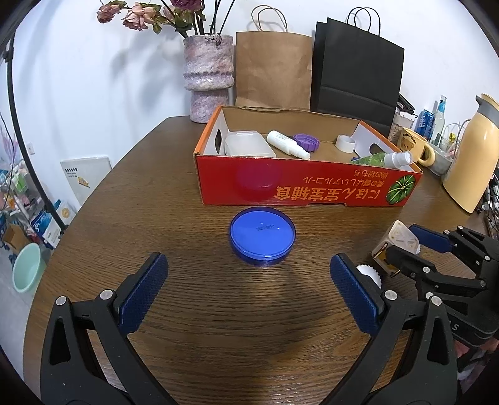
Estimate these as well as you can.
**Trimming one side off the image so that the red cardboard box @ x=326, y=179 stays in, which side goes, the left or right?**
left

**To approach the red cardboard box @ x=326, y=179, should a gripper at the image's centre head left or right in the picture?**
right

